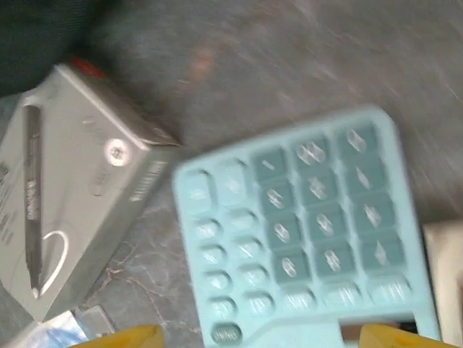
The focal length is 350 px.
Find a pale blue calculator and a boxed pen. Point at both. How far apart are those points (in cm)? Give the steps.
Pale blue calculator: pixel (309, 257), depth ~ 16.5 cm
Boxed pen: pixel (70, 177), depth ~ 19.3 cm
Gap in the image plane ~ 13.6 cm
Depth gap = 19.3 - 16.5 = 2.8 cm
Straight-line distance = sqrt(gap in the image plane**2 + depth gap**2) = sqrt(13.6**2 + 2.8**2) = 13.9 cm
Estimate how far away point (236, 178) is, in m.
0.177
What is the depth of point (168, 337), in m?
0.233
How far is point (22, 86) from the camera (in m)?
0.184
